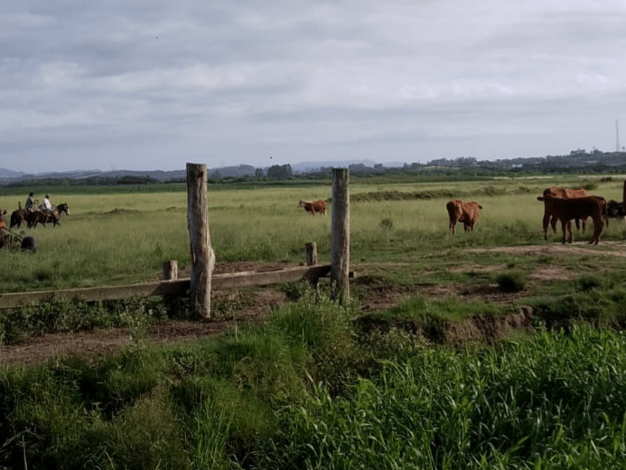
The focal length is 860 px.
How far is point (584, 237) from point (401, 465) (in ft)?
52.9

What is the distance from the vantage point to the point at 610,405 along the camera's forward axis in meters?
7.62

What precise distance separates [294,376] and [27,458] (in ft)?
8.82

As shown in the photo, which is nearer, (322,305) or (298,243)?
(322,305)

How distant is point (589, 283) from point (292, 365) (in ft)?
18.7

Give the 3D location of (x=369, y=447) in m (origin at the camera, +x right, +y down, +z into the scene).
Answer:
(0.47, 1.79, 7.43)

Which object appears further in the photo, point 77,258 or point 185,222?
point 185,222

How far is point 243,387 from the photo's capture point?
8664mm

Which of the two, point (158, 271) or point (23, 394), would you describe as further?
point (158, 271)

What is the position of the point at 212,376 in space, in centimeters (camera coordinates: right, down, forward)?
(-100, 140, 866)

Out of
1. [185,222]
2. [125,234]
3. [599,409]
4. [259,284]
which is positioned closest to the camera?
[599,409]

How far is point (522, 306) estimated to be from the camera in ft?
37.6

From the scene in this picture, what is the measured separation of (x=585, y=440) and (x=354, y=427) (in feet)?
6.31

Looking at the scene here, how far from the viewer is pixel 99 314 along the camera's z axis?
10.8m

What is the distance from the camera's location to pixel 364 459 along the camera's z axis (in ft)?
24.0

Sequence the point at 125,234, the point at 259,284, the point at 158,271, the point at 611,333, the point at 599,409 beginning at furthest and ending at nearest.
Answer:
the point at 125,234 > the point at 158,271 > the point at 259,284 > the point at 611,333 > the point at 599,409

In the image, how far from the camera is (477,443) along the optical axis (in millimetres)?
7626

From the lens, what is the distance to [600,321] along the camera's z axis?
11018 millimetres

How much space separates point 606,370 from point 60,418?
4925 mm

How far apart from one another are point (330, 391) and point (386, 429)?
1646mm

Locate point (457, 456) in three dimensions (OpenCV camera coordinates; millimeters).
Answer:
(1209, 1849, 7376)

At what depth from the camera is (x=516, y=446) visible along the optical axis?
278 inches

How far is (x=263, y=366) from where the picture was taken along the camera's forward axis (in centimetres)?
894
